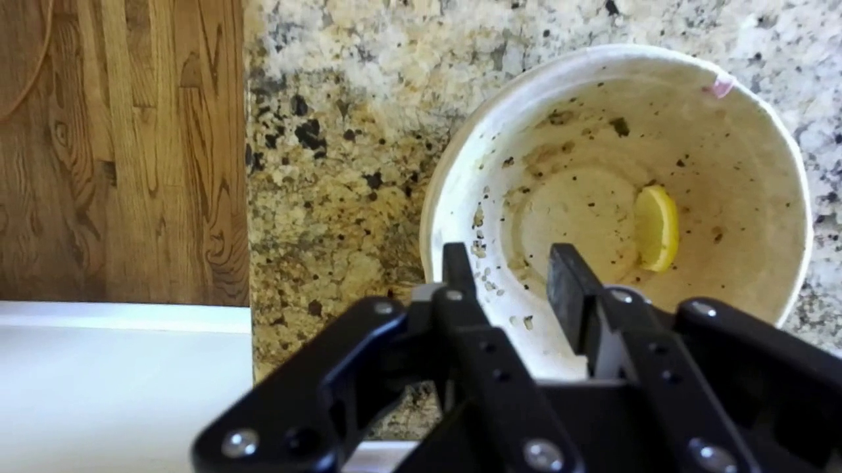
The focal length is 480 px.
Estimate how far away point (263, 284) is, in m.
0.333
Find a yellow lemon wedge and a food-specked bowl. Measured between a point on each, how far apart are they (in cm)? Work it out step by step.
Yellow lemon wedge: pixel (656, 214), depth ~ 29.6 cm
Food-specked bowl: pixel (627, 117), depth ~ 28.6 cm
Gap in the image plane ~ 6.1 cm
Depth gap = 29.6 - 28.6 = 1.0 cm
Distance = sqrt(gap in the image plane**2 + depth gap**2) = sqrt(6.1**2 + 1.0**2) = 6.2 cm
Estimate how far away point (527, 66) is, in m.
0.301
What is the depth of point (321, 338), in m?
0.107
